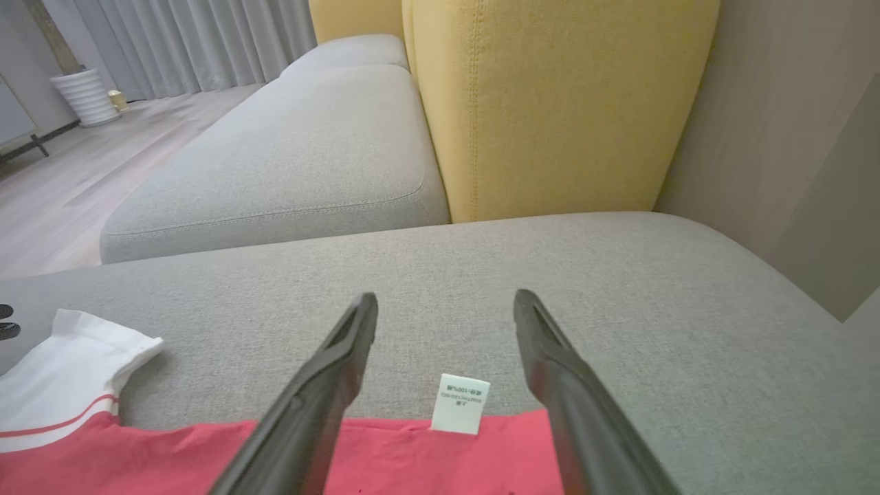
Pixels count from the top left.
A gripper closing on the label needs an opening of about 2.5 centimeters.
The actual distance between the label and the yellow back cushion is close to 35.4 centimeters.
Looking through the camera, the label is about 17.7 centimeters away.
